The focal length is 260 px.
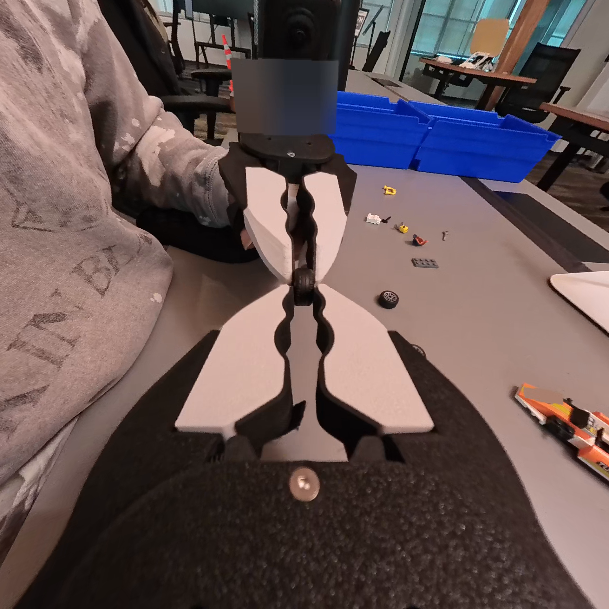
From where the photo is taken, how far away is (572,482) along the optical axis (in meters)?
0.18

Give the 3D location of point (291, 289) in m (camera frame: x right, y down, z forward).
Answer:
(-0.006, -0.007, 0.121)

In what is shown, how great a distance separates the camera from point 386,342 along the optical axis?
8.9cm

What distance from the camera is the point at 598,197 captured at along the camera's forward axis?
2.77 metres

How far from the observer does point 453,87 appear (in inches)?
153.54

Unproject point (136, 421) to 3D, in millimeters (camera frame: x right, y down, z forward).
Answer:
(-42, 29, 64)

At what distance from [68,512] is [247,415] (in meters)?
0.17

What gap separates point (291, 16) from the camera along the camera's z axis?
0.466 ft

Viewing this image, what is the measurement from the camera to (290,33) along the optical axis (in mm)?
149

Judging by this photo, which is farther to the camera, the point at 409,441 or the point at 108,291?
the point at 108,291

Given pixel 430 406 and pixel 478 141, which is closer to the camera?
pixel 430 406

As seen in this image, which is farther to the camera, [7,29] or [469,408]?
[7,29]

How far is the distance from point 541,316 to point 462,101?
534.4 centimetres

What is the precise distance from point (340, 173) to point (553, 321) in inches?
12.16

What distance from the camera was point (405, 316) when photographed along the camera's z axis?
279 millimetres

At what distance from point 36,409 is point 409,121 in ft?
2.21

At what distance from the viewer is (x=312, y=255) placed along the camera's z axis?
14.8 cm
